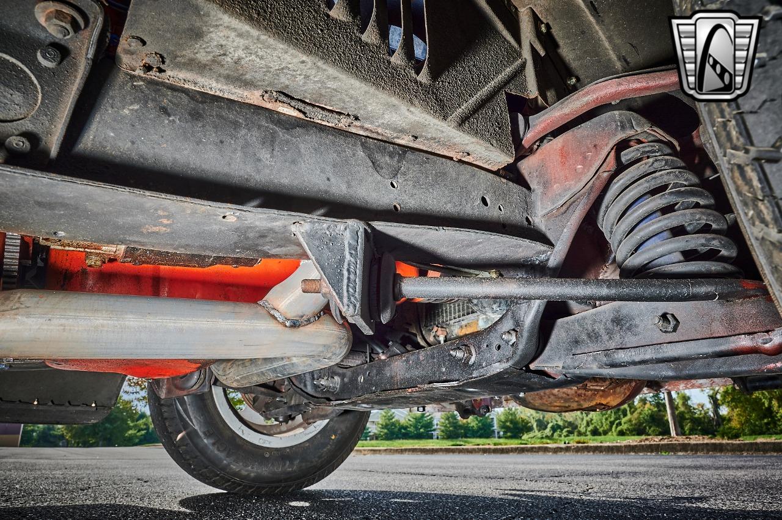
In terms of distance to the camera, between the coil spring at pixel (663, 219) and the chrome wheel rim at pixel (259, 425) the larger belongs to the chrome wheel rim.
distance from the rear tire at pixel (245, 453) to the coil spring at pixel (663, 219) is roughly 1.26 m
